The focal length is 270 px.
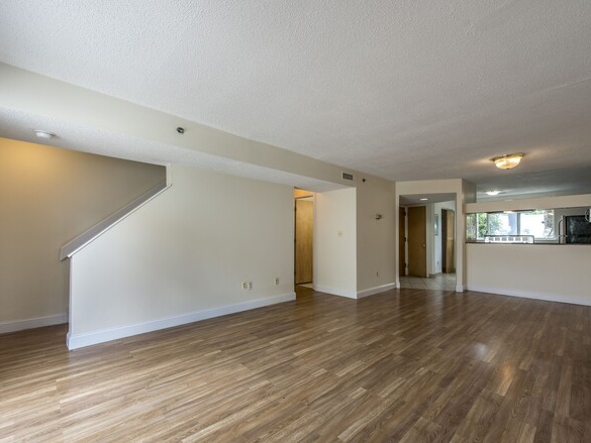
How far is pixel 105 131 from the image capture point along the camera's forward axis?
8.60 ft

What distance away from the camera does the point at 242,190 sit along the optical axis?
4717mm

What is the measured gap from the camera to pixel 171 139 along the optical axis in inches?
119

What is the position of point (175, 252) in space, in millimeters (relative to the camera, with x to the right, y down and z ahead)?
(-1740, 454, 3901)

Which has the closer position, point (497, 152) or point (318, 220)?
point (497, 152)

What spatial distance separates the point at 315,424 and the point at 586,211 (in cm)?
703

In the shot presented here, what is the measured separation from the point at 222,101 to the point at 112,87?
96 cm

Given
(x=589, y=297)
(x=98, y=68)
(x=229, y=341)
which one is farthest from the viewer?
(x=589, y=297)

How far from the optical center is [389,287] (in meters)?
6.58

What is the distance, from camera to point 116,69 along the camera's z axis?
216cm

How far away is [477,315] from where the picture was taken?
442cm

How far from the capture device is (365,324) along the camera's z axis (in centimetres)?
397

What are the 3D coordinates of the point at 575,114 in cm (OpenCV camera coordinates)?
(297, -114, 290)

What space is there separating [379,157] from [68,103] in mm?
4126

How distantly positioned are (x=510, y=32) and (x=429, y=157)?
3.00m

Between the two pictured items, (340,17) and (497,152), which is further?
(497,152)

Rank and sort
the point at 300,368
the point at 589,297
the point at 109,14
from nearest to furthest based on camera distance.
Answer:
the point at 109,14, the point at 300,368, the point at 589,297

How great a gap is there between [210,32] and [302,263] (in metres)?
6.17

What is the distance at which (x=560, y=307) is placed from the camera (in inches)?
195

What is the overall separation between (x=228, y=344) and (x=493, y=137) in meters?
4.31

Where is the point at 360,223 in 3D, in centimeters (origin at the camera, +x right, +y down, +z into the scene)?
(136, 5, 574)

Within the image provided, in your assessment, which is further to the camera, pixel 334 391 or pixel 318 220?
pixel 318 220

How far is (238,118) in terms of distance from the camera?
3.07 m
